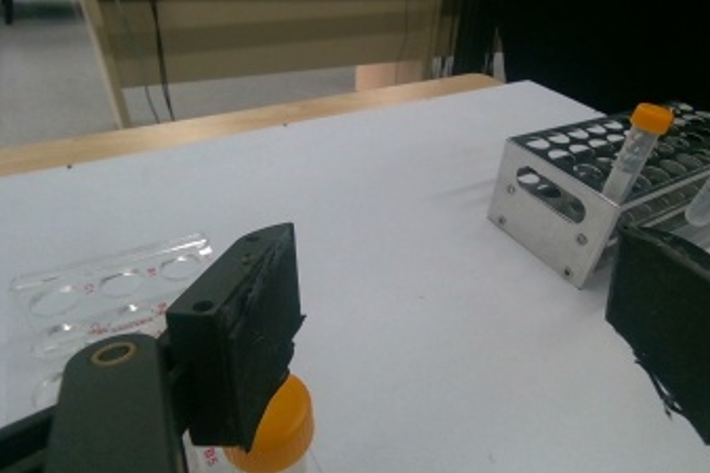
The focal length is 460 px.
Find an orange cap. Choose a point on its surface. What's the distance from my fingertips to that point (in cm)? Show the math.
Where the fingertips would meet: pixel (447, 254), depth ≈ 11.2 cm
Orange cap: pixel (284, 429), depth ≈ 9.9 cm
Ahead = object depth - fingertip depth = 9.9 - 11.2 = -1.3 cm
Right of the fingertips ≈ -3.6 cm
Down from the fingertips ≈ 3.8 cm
Total distance = √(ahead² + right² + down²) = √((-1.3)² + (-3.6)² + 3.8²) = 5.4 cm
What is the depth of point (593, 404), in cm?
25.4
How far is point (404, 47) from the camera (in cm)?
176.2
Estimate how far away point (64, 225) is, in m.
0.327
